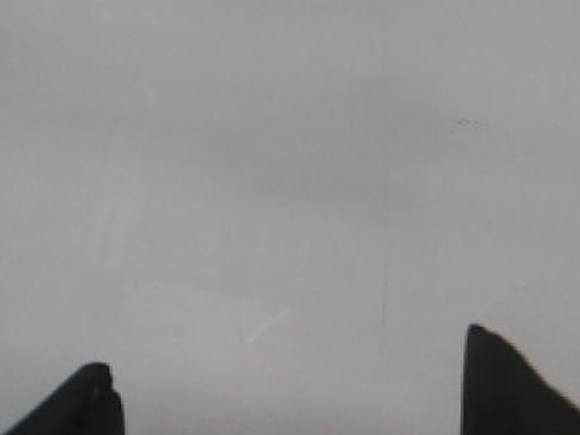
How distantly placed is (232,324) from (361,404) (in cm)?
7.6

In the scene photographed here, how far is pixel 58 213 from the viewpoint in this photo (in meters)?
0.334

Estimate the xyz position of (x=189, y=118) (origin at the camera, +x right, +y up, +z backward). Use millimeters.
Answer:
(-44, 43, -305)

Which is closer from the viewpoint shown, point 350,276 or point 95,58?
point 95,58

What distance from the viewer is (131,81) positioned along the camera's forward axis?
0.992 ft

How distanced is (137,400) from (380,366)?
0.132 metres

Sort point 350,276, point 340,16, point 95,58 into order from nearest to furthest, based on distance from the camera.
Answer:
point 340,16 < point 95,58 < point 350,276

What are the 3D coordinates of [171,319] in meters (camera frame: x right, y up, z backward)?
(-0.059, -0.051, -0.349)

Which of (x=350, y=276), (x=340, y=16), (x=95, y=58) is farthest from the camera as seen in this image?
(x=350, y=276)

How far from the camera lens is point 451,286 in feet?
1.045

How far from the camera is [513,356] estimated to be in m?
0.112

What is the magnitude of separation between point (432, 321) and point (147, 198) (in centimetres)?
14.5

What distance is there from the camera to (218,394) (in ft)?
1.191

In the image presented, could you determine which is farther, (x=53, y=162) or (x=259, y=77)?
(x=53, y=162)

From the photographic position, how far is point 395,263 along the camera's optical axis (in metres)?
0.318

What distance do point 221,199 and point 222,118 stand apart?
3.8cm

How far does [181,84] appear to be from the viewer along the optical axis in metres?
0.300

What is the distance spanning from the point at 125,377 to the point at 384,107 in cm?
19.7

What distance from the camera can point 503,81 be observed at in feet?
0.918

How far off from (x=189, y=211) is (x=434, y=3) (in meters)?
0.139

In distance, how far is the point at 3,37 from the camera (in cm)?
30.3

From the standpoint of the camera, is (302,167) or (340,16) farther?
(302,167)

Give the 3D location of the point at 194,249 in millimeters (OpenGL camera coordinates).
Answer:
(-46, -15, -331)
